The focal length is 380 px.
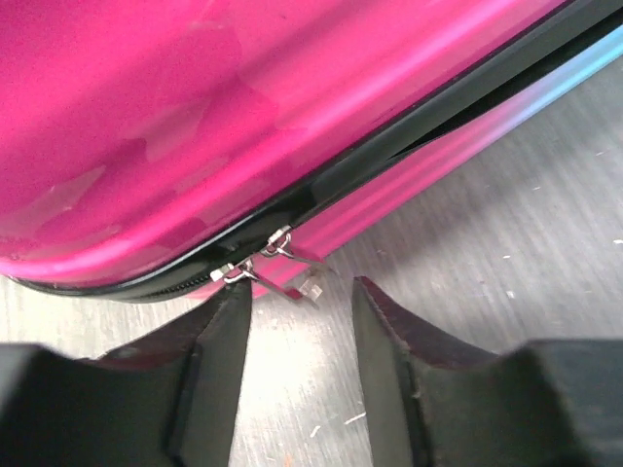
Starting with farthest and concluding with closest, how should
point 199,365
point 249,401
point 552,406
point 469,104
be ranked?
point 249,401 > point 469,104 > point 199,365 > point 552,406

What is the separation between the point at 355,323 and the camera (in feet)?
0.446

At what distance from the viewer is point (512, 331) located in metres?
0.209

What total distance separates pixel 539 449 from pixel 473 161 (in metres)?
0.229

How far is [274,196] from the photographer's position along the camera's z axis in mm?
124

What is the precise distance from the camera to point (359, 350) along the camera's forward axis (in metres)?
0.130

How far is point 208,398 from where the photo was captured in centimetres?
8.4

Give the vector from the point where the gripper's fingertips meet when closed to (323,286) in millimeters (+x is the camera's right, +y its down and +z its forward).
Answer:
(13, 13, 92)

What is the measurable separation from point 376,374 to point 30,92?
0.098 m

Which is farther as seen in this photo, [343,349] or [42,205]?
[343,349]

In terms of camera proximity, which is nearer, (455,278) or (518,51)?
(518,51)

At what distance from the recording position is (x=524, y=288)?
0.698ft

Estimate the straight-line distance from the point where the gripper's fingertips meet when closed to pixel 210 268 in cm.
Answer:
3.5

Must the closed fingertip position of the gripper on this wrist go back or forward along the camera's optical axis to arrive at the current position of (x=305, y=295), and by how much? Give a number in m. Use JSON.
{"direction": "forward", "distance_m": 0.090}

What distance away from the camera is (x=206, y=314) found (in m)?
0.101

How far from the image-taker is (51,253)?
0.348 ft

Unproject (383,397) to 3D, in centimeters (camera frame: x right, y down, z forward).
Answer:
(1.8, 3.7, 8.9)

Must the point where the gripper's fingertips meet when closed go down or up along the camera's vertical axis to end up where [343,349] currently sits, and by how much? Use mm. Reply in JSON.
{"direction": "down", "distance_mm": 49}

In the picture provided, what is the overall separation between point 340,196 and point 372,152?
20mm

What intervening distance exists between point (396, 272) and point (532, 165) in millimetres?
105

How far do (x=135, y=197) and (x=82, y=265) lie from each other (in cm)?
2.9

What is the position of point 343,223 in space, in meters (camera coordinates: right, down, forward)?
(0.019, -0.008, 0.198)

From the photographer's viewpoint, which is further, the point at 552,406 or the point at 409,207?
the point at 409,207

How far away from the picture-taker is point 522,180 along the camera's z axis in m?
0.228

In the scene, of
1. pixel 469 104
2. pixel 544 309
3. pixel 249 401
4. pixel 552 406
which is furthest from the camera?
pixel 249 401

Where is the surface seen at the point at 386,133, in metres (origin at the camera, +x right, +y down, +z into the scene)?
(0.026, -0.033, 0.122)

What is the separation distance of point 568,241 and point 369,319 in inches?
6.69
